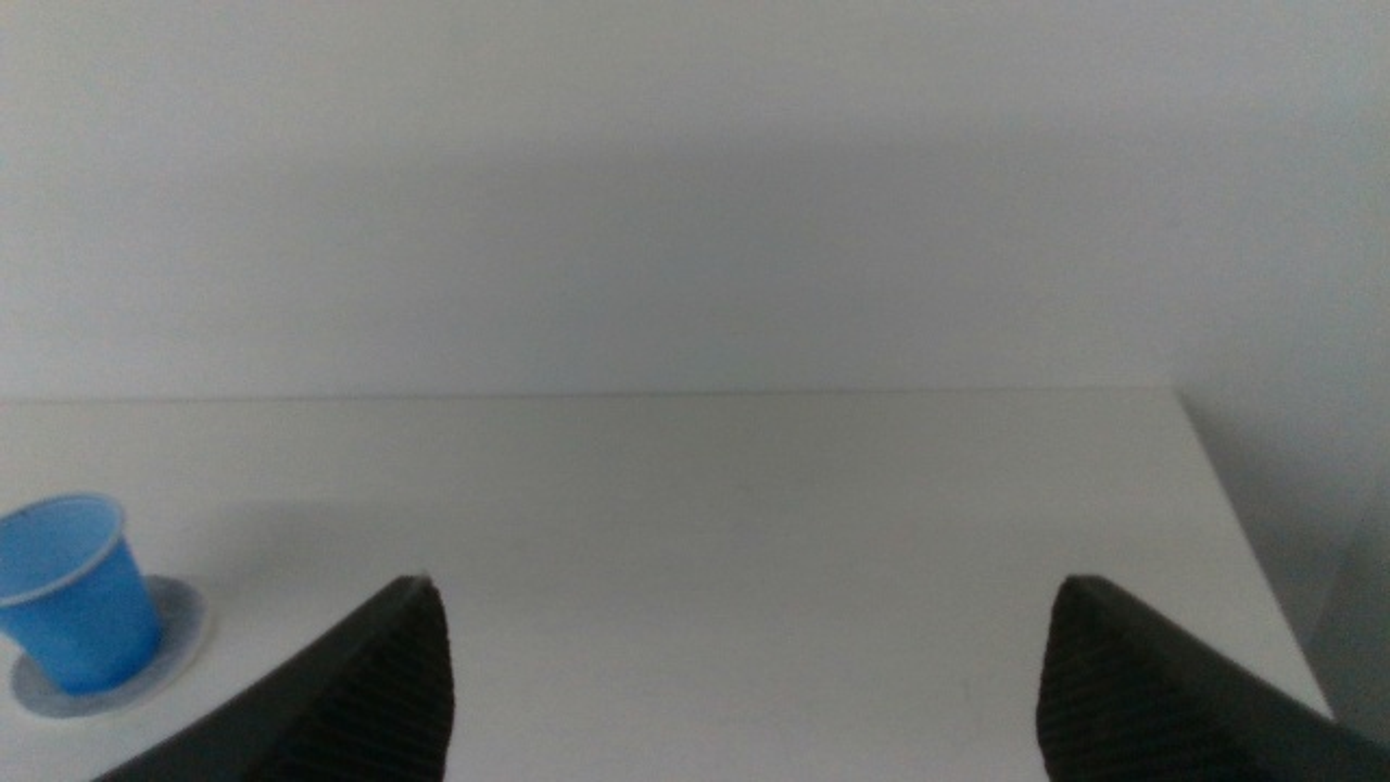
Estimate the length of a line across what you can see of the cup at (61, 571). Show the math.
Real size ≈ 9.5 cm
Edge pixels: (38, 501), (101, 691)
Size in pixels = √((101 - 38)² + (691 - 501)²) = 200 px
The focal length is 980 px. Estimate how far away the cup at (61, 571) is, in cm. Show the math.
Depth = focal length × real size / size in pixels = 980 × 9.5 / 200 = 46.5 cm
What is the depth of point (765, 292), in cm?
59.9
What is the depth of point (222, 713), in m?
0.09
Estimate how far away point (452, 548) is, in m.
0.55
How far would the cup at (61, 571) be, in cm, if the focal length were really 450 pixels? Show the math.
Depth = focal length × real size / size in pixels = 450 × 9.5 / 200 = 21.4 cm
